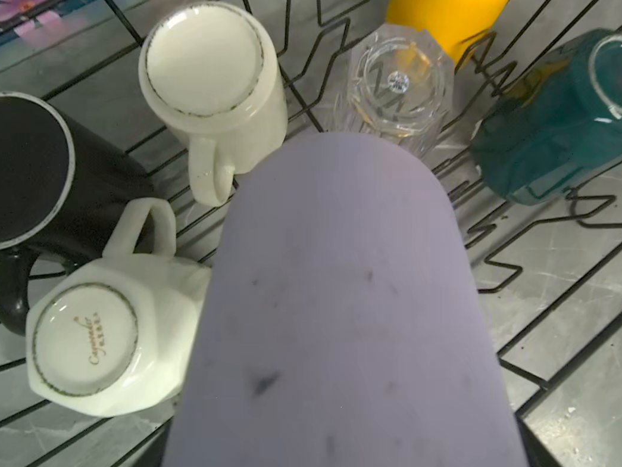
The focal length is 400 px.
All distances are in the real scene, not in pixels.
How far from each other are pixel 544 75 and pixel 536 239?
0.153m

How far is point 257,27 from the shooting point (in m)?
0.241

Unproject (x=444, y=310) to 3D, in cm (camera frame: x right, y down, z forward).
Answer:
(2.6, 1.4, 7.7)

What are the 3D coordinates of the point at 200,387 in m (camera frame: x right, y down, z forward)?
(-0.019, 0.025, 0.074)

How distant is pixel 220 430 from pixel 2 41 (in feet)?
1.443

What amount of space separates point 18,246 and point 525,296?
345 millimetres

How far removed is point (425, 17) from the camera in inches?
10.10

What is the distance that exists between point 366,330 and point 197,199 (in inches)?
8.22

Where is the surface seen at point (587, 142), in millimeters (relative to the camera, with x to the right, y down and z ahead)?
(156, -48, 208)

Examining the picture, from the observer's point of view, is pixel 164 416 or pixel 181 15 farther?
pixel 164 416

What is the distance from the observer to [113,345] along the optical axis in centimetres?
19.1

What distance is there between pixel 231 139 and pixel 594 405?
0.338 meters

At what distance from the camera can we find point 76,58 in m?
0.359

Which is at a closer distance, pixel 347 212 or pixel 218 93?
pixel 347 212

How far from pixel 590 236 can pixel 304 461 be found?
0.364 metres

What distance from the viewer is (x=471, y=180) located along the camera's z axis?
333 millimetres

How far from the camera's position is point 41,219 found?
0.708ft

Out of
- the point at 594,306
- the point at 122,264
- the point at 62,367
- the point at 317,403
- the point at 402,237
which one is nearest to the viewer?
the point at 317,403

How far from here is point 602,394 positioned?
0.309 metres

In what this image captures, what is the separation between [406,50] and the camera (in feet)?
0.742

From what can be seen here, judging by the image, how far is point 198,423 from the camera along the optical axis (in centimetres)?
7.0

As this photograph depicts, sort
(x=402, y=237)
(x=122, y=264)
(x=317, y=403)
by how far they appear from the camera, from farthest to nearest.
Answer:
(x=122, y=264)
(x=402, y=237)
(x=317, y=403)
